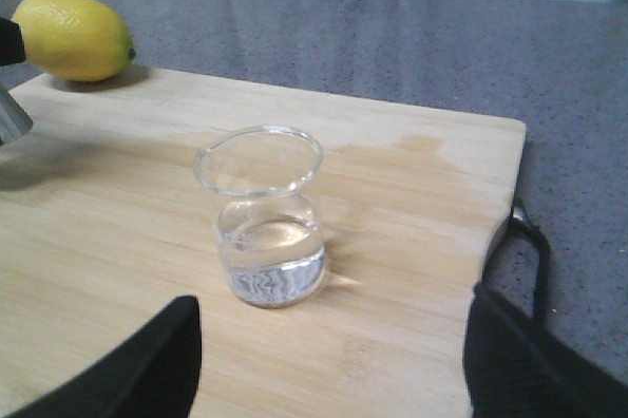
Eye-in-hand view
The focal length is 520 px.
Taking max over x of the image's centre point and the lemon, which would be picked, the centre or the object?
the centre

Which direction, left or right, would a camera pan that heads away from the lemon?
right

